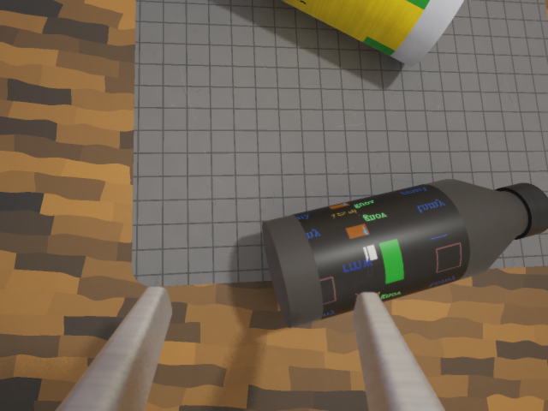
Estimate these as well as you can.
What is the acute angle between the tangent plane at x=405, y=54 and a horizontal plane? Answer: about 79 deg
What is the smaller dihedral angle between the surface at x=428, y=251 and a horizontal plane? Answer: about 12 deg
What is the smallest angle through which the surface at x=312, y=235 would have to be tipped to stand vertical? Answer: about 59 deg
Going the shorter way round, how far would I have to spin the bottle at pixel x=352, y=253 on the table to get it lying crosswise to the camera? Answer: about 14 deg
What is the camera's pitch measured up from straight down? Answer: about 11 deg
